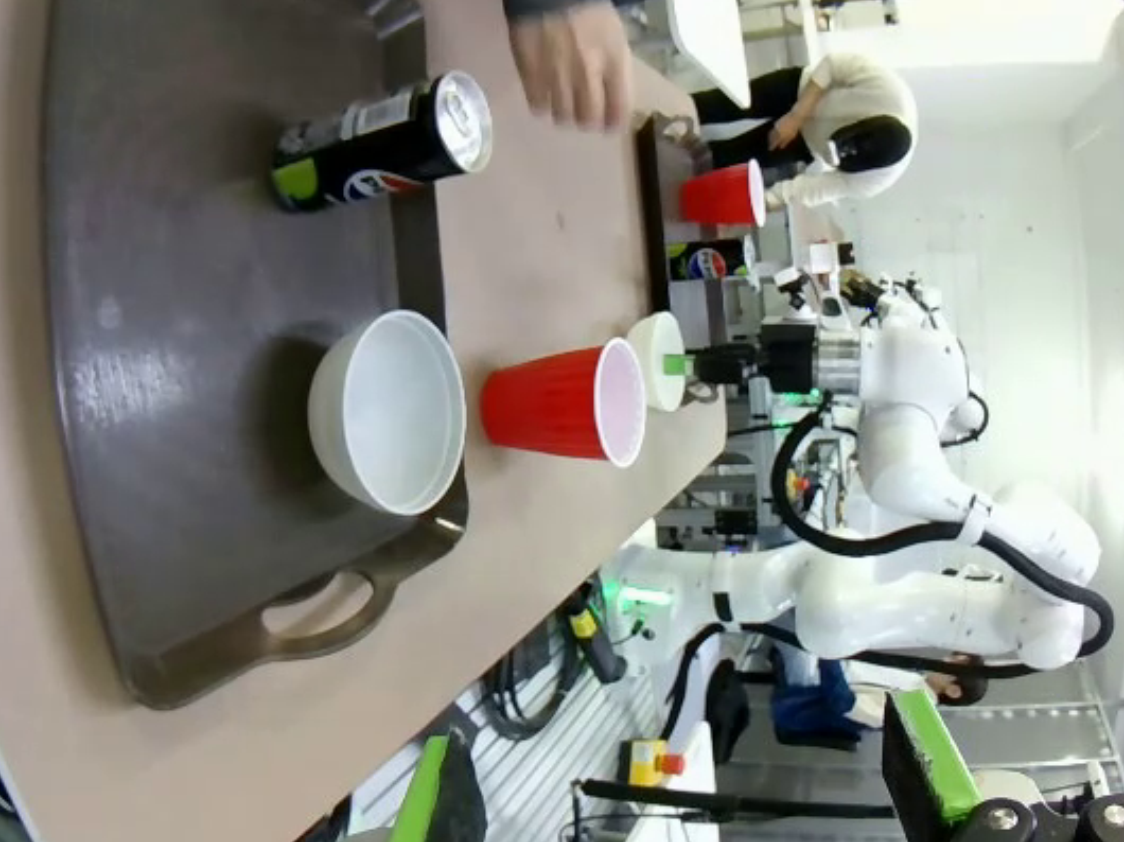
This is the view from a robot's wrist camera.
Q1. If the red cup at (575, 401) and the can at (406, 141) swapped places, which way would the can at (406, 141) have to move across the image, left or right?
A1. right

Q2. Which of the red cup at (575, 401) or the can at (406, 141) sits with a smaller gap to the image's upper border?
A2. the can

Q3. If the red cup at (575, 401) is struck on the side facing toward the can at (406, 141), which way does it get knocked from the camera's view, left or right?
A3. right

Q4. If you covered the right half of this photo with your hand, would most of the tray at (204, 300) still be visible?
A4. yes

